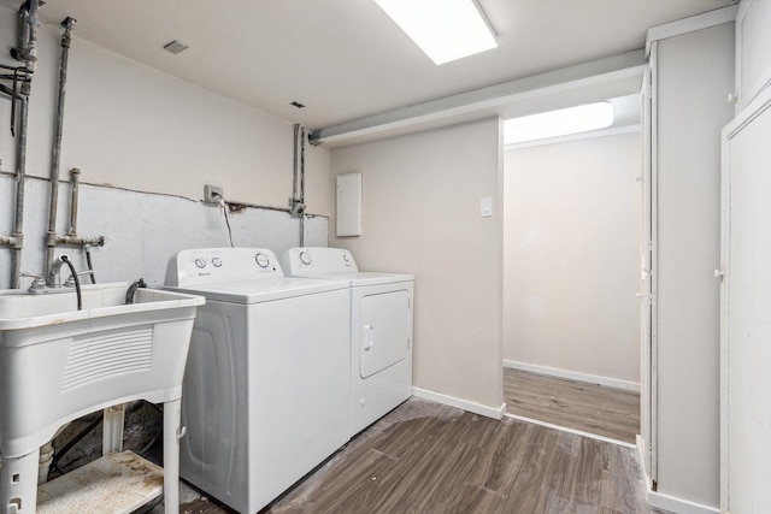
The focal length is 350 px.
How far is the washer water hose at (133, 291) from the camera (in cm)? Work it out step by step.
Opposite edges: (144, 281), (124, 303)
Real size: about 13.8 cm
Apparent size = sqrt((144 - 124)^2 + (303 - 281)^2) = 30 px
Depth = focal length * real size / apparent size = 350 * 13.8 / 30 = 161.0 cm
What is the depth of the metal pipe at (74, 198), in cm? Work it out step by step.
Opposite edges: (75, 168), (73, 236)
Real size: about 31.3 cm
Apparent size = sqrt((75 - 73)^2 + (236 - 168)^2) = 68 px
Depth = focal length * real size / apparent size = 350 * 31.3 / 68 = 161.1 cm
